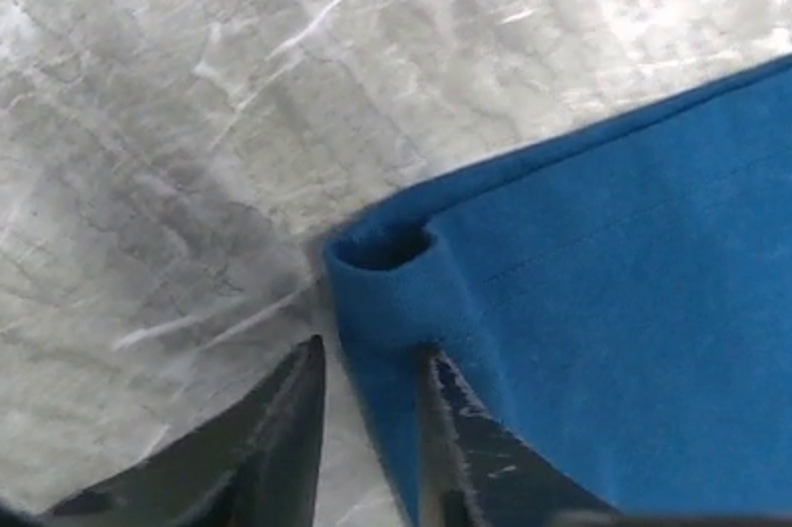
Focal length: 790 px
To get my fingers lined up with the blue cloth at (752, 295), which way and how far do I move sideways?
9.5 cm right
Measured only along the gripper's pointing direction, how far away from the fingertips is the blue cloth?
4.1 cm
